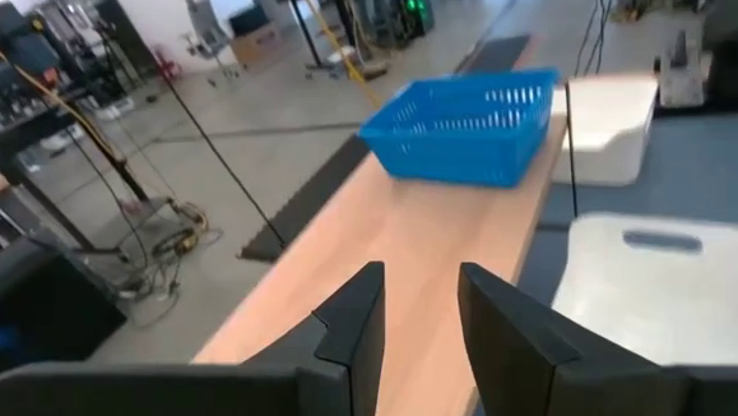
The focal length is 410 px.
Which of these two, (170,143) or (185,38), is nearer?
(170,143)

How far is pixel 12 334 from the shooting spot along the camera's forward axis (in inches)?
70.58

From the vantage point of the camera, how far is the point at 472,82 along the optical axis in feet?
1.37

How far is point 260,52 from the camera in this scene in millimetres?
5615

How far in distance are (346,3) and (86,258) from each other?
303.2 cm

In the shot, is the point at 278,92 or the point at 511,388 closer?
the point at 511,388

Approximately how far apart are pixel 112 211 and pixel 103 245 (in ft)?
1.62

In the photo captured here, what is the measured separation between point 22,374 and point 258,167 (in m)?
3.17

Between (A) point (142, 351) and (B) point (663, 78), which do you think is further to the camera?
(A) point (142, 351)

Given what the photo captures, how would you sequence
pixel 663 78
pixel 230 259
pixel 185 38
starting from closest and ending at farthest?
pixel 663 78, pixel 230 259, pixel 185 38

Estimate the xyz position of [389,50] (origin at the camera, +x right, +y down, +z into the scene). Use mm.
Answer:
(213, -1614, 4239)

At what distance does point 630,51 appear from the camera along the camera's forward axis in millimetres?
2657

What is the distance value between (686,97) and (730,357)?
16.93 inches

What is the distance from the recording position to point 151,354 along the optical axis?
1898 mm

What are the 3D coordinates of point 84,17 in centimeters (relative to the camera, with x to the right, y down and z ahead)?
(-321.0, -215.4, 475.2)

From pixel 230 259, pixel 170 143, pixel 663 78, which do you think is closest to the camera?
pixel 663 78

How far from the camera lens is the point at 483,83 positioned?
41.3 cm

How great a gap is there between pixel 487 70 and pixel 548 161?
9.784 feet

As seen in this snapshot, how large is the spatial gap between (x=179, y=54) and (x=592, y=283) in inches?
243.43

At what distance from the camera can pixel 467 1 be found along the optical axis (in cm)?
490.5

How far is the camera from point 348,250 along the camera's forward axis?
1.108 feet

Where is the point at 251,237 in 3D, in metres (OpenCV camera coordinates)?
(-0.673, 0.173, 2.400)

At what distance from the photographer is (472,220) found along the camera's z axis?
318mm
